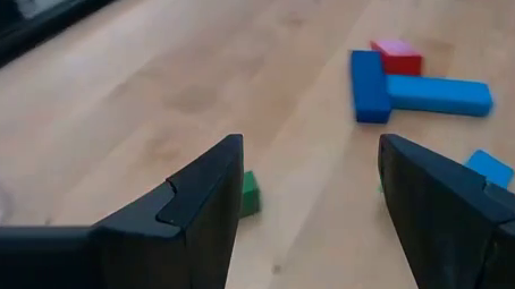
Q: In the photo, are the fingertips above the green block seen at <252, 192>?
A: Yes.
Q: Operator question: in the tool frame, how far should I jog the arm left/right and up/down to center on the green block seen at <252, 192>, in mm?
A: Shift 22 mm to the left and 68 mm down.
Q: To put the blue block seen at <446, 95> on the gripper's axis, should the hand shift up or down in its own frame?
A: For pointing at the blue block seen at <446, 95>, the required vertical shift in the gripper's frame is down.
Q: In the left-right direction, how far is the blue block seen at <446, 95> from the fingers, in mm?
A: It comes to 117 mm to the right.
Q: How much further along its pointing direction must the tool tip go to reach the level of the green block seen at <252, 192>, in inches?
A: Close to 3.1 in.
